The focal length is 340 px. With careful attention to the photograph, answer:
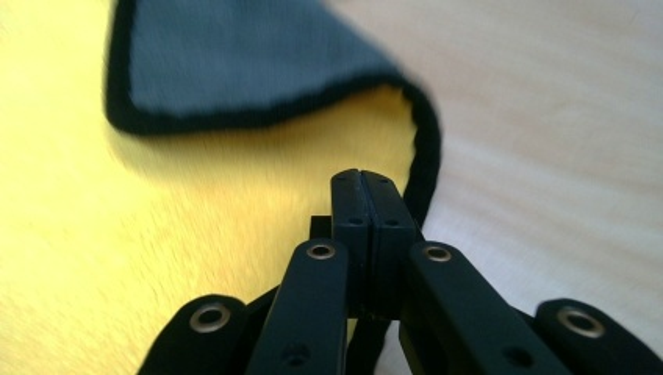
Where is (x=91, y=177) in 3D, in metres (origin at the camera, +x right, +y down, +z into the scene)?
(-0.085, -0.003, 0.119)

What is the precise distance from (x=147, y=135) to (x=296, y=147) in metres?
0.06

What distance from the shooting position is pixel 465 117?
14.4 cm

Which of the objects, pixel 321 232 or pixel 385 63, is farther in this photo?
pixel 385 63

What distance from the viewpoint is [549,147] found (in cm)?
14.1

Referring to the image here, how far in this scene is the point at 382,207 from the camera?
0.274ft

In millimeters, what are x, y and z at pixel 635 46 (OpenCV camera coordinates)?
(160, -74, 177)

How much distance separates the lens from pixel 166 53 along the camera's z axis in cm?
13.5

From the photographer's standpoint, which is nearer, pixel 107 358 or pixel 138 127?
pixel 107 358

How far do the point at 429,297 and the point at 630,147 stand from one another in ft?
0.47

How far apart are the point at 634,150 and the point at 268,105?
0.506ft

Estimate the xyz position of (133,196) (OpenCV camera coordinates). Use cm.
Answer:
(-6.8, 0.3, 11.7)

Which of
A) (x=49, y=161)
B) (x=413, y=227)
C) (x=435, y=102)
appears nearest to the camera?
(x=413, y=227)

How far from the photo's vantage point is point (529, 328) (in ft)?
0.17

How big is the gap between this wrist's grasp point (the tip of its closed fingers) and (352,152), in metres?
0.02

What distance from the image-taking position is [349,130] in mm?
118

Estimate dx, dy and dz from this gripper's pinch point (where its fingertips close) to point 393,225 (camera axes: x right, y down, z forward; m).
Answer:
(0.005, 0.002, -0.036)

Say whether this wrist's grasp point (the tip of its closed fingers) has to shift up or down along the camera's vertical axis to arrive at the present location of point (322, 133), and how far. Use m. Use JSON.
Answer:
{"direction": "up", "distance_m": 0.025}

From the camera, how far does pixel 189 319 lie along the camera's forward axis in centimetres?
5.7

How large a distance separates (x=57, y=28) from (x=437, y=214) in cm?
17.9

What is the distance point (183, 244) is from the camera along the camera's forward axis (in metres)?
0.11

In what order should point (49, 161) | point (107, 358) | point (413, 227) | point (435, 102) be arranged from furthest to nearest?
1. point (435, 102)
2. point (49, 161)
3. point (107, 358)
4. point (413, 227)

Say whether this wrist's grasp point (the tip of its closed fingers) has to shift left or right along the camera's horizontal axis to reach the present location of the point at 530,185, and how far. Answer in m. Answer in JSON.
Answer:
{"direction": "right", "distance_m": 0.069}

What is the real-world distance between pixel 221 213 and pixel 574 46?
0.625ft

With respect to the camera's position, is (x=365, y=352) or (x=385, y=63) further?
(x=385, y=63)

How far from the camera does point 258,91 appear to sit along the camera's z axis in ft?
0.41

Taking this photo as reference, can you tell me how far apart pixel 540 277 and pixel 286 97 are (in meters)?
0.11
